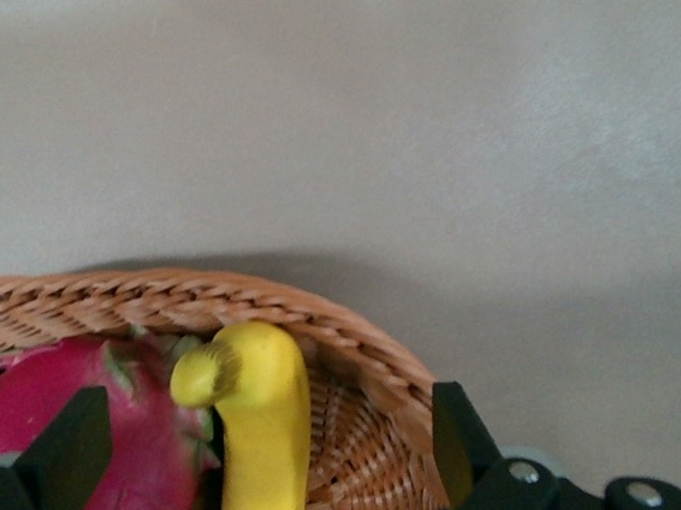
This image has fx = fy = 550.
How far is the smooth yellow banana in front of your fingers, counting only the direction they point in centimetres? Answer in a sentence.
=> The axial distance from the jaws to the smooth yellow banana is 2.3 cm.
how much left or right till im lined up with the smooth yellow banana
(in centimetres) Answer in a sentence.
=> To be in line with the smooth yellow banana, the fingertips should slide 0.9 cm to the left.
